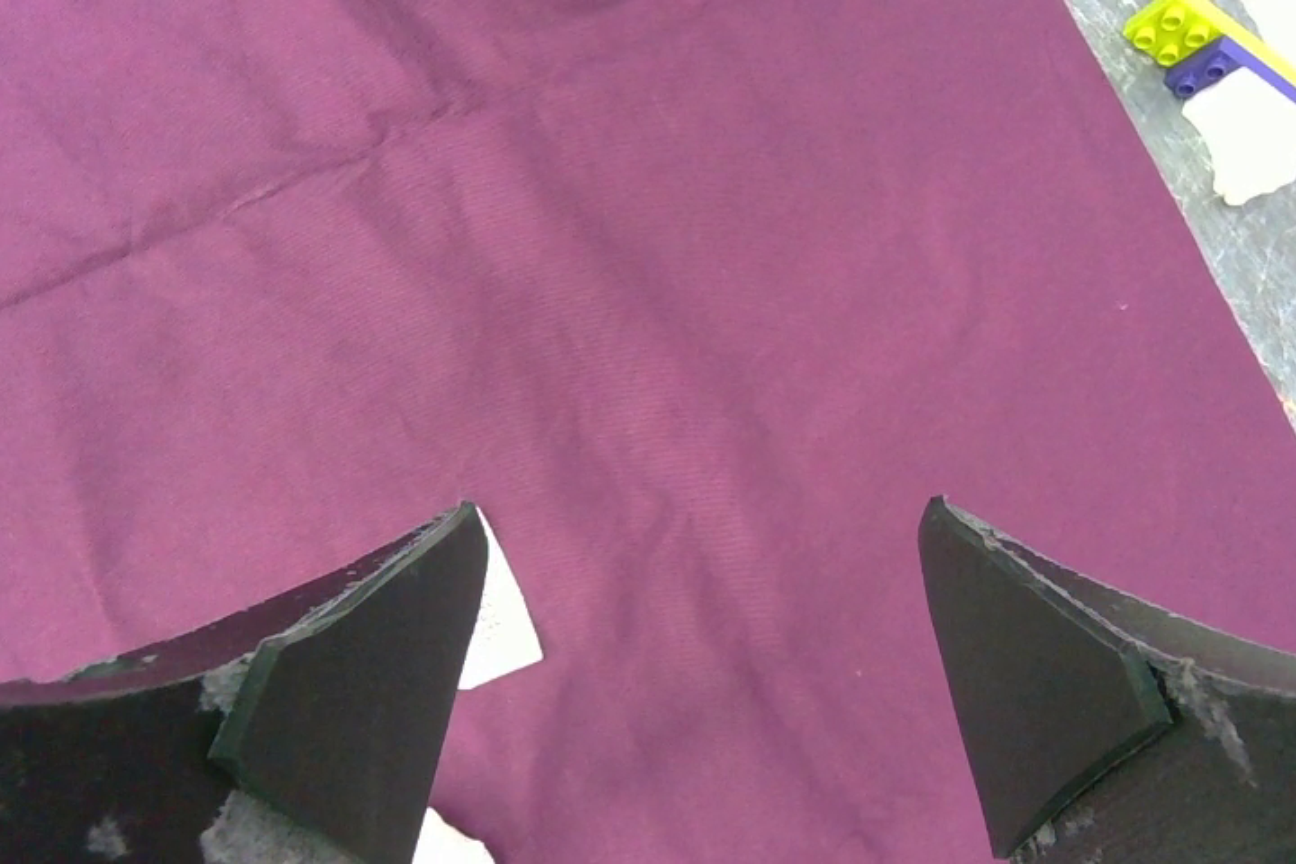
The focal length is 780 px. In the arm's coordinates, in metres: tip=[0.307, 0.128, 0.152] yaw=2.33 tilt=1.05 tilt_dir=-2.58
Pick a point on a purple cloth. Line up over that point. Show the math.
Purple cloth: at (693, 278)
Going straight down, the gripper lands at: (581, 530)
Error right in the picture ≈ 0.042 m
Error up in the picture ≈ 0.098 m
Picture right, in the arm's axes = (cos(yaw), sin(yaw)) = (cos(2.33), sin(2.33)) = (-0.688, 0.725)
Picture up, in the arm's axes = (-sin(yaw), cos(yaw)) = (-0.725, -0.688)
Move = error right × picture right + error up × picture up = 0.042 × (-0.688, 0.725) + 0.098 × (-0.725, -0.688) = (-0.100, -0.037) m
New position = tip + move = (0.307, 0.128) + (-0.100, -0.037) = (0.207, 0.091) m
Length of the move = √((-0.100)² + (-0.037)²) = 0.107 m
Lined up before the move (within 0.02 m)? 0.107 ≥ 0.02, so no
